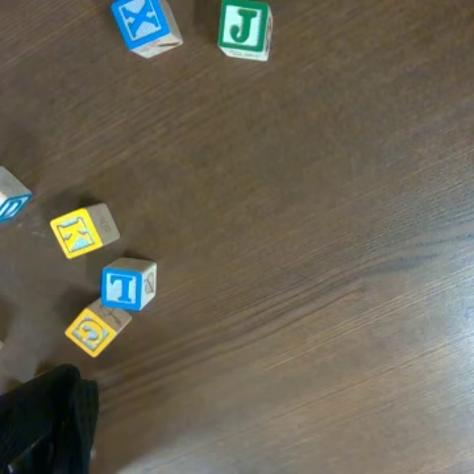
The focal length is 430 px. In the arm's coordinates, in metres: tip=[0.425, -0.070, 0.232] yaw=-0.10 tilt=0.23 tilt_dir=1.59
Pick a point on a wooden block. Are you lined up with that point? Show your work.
Wooden block: at (84, 229)
Where the gripper would land: (304, 220)
Gap right in the picture ~ -0.158 m
Gap up in the picture ~ -0.004 m
Picture right, in the arm's axes = (cos(yaw), sin(yaw)) = (cos(-0.10), sin(-0.10)) = (0.995, -0.100)
Picture up, in the arm's axes = (-sin(yaw), cos(yaw)) = (0.100, 0.995)
Move = gap right * picture right + gap up * picture up = -0.158 * (0.995, -0.100) + (-0.004) * (0.100, 0.995) = (-0.158, 0.012) m
Target = tip + move = (0.425, -0.070) + (-0.158, 0.012) = (0.267, -0.058) m
Distance to move = sqrt((-0.158)**2 + 0.012**2) = 0.158 m
Lined up (within 0.02 m)? 0.158 >= 0.02, so no
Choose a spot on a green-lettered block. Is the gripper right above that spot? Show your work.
Green-lettered block: at (246, 28)
Where the gripper would land: (304, 220)
Gap right in the picture ~ -0.038 m
Gap up in the picture ~ 0.131 m
Picture right, in the arm's axes = (cos(yaw), sin(yaw)) = (cos(-0.10), sin(-0.10)) = (0.995, -0.100)
Picture up, in the arm's axes = (-sin(yaw), cos(yaw)) = (0.100, 0.995)
Move = gap right * picture right + gap up * picture up = -0.038 * (0.995, -0.100) + 0.131 * (0.100, 0.995) = (-0.025, 0.134) m
Target = tip + move = (0.425, -0.070) + (-0.025, 0.134) = (0.400, 0.064) m
Distance to move = sqrt((-0.025)**2 + 0.134**2) = 0.136 m
Lined up (within 0.02 m)? 0.136 >= 0.02, so no
